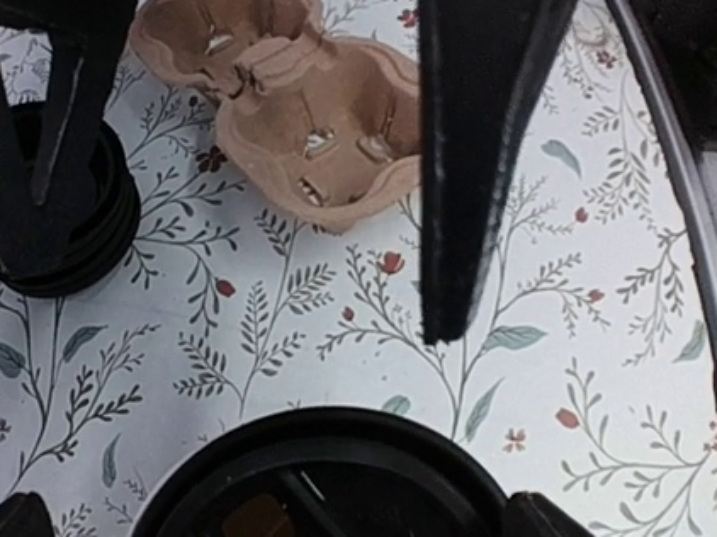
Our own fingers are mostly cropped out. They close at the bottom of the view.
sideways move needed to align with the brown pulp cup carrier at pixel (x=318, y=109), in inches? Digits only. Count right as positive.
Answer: +0.9
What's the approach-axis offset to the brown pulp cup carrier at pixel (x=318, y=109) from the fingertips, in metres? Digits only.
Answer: 0.240
